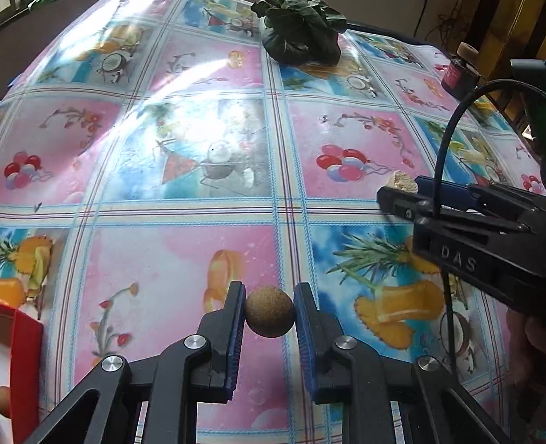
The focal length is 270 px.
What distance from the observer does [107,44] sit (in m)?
0.238

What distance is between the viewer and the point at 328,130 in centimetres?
23.6

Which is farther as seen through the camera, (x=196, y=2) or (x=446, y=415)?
(x=196, y=2)

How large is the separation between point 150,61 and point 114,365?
320mm

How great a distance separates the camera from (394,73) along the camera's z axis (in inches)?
13.29

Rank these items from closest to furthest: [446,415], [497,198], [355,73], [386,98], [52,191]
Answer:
[446,415] < [497,198] < [52,191] < [386,98] < [355,73]

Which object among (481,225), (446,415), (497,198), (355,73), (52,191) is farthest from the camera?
(355,73)

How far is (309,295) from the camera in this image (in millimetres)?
109

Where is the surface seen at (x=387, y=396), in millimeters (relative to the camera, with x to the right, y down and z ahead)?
(30, 44, 55)

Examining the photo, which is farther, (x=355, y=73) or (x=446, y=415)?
(x=355, y=73)

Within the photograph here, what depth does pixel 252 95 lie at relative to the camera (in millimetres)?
255

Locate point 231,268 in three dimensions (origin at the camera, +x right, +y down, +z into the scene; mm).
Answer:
(-25, 27, 160)

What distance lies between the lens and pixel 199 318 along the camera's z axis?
14.2 cm

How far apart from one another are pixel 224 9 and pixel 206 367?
0.482m

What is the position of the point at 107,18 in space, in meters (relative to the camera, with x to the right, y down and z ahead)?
(-0.229, -0.287, 0.250)

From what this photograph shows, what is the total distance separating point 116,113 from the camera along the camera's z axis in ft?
0.747

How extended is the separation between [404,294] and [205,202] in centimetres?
14.7

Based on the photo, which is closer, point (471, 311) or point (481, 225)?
point (481, 225)

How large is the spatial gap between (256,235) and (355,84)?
24.3 centimetres

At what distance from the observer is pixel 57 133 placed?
196 millimetres

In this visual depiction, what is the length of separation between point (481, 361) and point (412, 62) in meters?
0.467

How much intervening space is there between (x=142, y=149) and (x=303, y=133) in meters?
0.138

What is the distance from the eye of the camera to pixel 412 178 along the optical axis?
21.6cm
